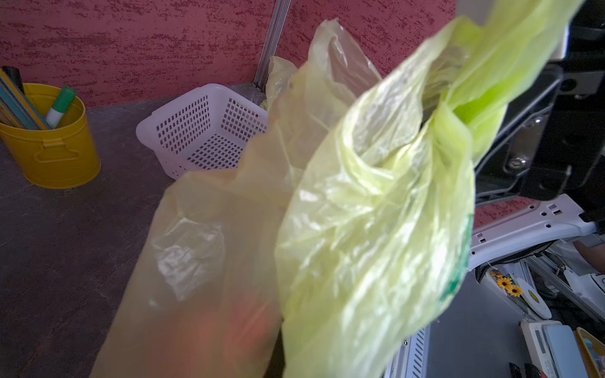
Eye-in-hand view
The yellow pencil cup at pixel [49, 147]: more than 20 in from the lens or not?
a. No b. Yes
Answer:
a.
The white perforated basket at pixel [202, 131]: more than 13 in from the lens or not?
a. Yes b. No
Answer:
a.
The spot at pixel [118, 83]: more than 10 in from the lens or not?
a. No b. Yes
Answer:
b.
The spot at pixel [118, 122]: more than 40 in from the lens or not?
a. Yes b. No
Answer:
b.
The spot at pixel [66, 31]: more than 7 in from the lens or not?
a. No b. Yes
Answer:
b.
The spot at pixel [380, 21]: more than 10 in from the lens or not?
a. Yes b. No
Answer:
a.
